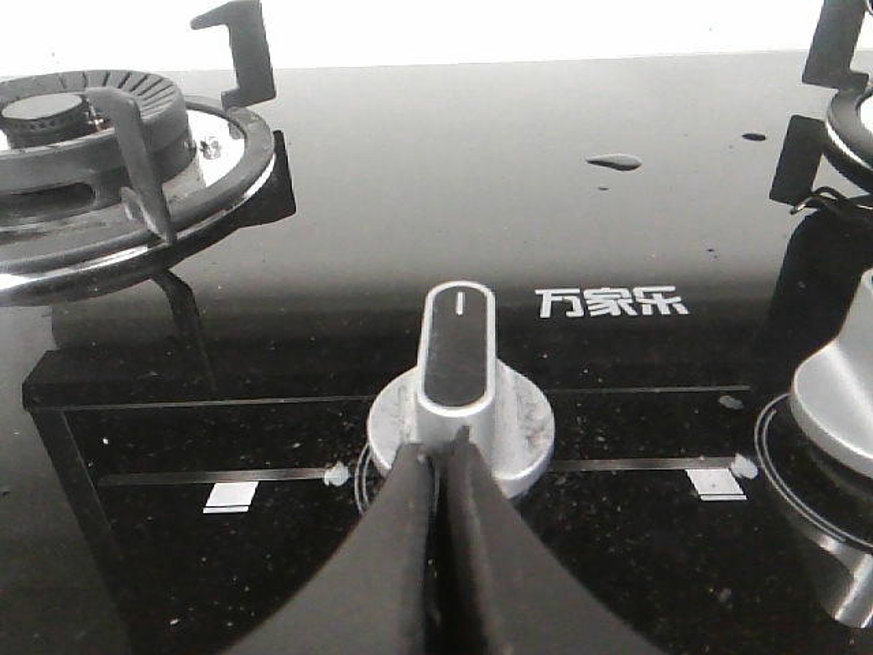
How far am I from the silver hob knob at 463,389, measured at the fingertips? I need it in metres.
0.022 m
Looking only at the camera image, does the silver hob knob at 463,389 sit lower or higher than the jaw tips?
higher
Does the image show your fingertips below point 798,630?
no
